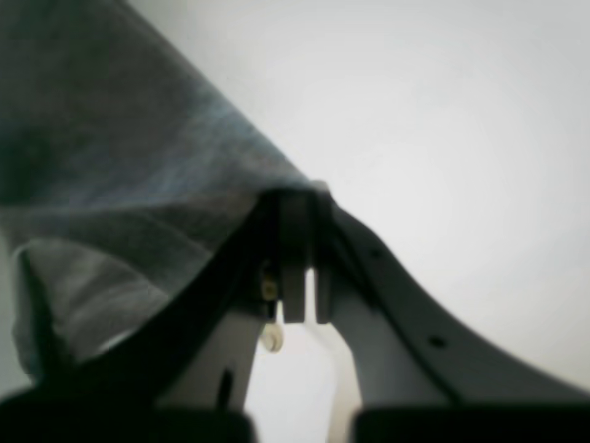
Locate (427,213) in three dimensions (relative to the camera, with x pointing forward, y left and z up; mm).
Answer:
(203, -81, 5)

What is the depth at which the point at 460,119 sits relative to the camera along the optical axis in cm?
18.7

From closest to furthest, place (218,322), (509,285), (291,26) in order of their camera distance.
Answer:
(218,322) → (291,26) → (509,285)

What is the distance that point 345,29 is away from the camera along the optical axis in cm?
16.5

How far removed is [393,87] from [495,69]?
0.06 m

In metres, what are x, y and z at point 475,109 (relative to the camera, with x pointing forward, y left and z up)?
(0.185, -0.102, 0.063)

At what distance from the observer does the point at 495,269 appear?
222 millimetres

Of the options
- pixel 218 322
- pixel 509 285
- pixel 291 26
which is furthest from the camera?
pixel 509 285

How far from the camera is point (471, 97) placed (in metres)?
0.18

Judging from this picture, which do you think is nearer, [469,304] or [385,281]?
[385,281]

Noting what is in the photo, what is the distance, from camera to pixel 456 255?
0.708ft

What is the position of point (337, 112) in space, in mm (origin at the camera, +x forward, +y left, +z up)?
(178, -23, 58)

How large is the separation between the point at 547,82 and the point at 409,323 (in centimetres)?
19.9

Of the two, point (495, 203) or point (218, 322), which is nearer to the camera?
point (218, 322)

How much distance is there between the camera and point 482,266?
0.725 ft

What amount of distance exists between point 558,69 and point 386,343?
0.21m

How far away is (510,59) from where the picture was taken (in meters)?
0.18

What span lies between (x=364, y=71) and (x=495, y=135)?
0.09m

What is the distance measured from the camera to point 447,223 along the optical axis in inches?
8.15

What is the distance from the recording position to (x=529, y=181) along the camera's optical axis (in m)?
0.20

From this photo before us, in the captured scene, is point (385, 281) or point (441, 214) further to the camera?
point (441, 214)

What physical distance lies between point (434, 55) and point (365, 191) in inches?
3.13

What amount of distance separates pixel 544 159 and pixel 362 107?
12.0cm
